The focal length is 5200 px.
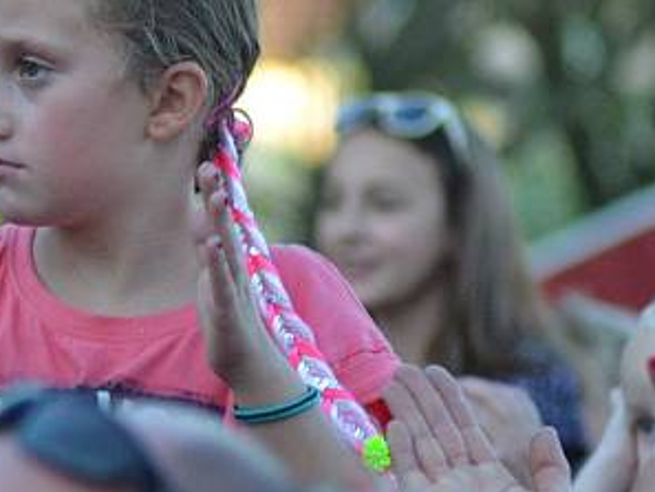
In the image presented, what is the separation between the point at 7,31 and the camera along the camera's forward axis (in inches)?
277

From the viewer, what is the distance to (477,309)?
10.6 metres

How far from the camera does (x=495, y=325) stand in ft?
34.4

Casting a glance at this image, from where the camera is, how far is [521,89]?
78.8 feet

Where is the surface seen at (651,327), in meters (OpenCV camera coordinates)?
(0.51, 0.13, 8.22)

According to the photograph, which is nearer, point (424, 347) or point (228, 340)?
point (228, 340)

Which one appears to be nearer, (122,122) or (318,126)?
(122,122)

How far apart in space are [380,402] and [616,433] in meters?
1.38

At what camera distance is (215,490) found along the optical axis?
13.8ft

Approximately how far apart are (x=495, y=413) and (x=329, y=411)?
7.31ft

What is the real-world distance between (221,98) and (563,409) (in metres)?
2.89

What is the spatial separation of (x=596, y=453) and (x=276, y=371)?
2534 millimetres

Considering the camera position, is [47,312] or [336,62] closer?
[47,312]

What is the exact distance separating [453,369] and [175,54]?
3191 mm

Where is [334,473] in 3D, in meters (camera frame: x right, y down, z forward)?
(0.01, 0.27, 6.09)

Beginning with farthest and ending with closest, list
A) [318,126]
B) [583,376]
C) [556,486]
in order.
[318,126] → [583,376] → [556,486]

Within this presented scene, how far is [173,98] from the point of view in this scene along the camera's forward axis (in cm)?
723

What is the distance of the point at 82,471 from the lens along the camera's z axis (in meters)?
4.17

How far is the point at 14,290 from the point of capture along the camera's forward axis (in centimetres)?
713

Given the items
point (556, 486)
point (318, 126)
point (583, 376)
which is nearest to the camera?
point (556, 486)

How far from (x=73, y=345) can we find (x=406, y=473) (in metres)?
0.80

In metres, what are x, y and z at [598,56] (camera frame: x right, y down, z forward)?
(1.28, -0.90, 24.71)

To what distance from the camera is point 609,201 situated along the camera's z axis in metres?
24.2
